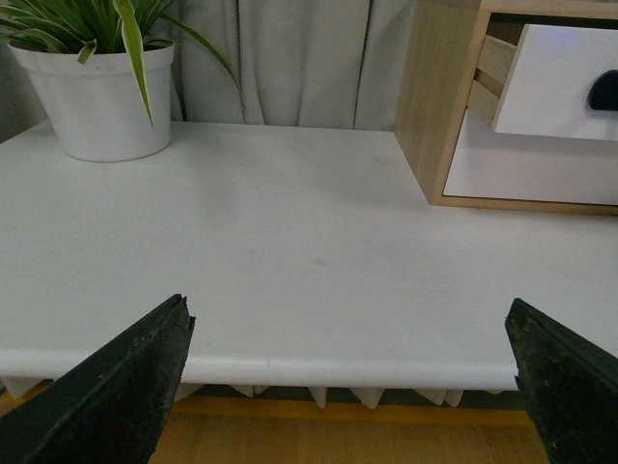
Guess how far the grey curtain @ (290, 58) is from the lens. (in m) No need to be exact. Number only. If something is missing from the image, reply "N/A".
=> 0.60
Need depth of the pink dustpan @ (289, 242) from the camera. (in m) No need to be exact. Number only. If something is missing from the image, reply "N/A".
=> N/A
